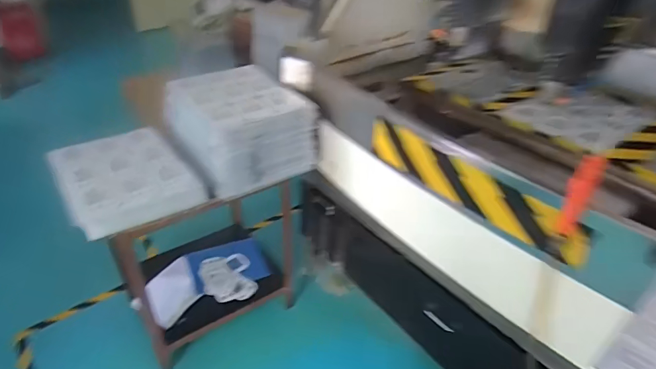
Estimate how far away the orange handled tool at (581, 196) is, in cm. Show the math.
Edge pixels: (599, 155), (556, 234)
Physical size parallel to the image plane ≈ 15.4 cm
Size in the image = √((599 - 556)² + (234 - 155)²) = 90 px
Focal length ≈ 420 px
Depth = focal length · physical size / size in the image = 420 · 15.4 / 90 = 71.9 cm
